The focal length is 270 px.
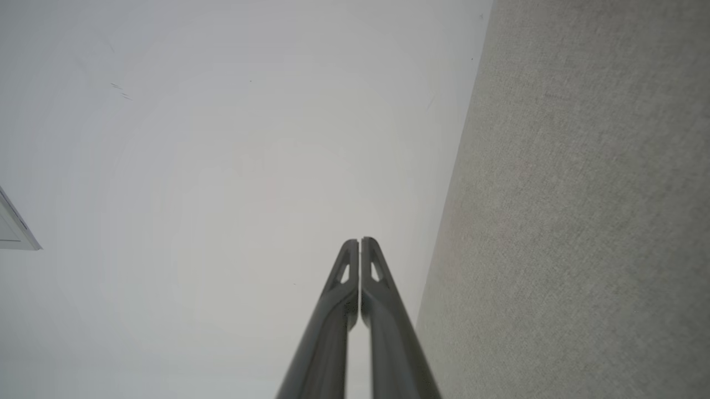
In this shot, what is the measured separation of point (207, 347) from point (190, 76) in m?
0.750

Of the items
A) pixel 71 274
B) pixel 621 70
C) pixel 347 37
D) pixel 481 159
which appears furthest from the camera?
pixel 71 274

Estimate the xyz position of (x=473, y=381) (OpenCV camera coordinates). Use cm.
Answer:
(12.9, 19.8, 29.3)

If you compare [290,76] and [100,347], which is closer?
[290,76]

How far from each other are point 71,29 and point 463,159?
691mm

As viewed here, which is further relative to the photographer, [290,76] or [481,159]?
[290,76]

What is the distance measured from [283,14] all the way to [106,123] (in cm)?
40.7

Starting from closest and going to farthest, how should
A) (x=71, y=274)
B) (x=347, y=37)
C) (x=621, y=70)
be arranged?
(x=621, y=70) < (x=347, y=37) < (x=71, y=274)

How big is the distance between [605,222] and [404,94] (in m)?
0.444

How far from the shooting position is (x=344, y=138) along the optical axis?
570mm

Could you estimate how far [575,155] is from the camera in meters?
0.171

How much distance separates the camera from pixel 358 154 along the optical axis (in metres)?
0.584

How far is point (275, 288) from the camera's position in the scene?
70.3cm

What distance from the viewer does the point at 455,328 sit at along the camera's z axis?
1.141 feet

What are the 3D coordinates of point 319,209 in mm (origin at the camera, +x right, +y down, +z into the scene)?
(-79, 24, 619)

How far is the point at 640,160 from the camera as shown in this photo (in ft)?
0.430

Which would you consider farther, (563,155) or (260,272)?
(260,272)

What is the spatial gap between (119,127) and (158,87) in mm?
124

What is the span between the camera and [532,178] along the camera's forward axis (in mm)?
211

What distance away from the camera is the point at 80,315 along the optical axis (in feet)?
2.317

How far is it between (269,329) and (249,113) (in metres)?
0.592

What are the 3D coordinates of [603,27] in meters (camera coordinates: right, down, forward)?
(0.145, -0.100, 0.153)

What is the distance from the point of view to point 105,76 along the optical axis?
1.599 feet
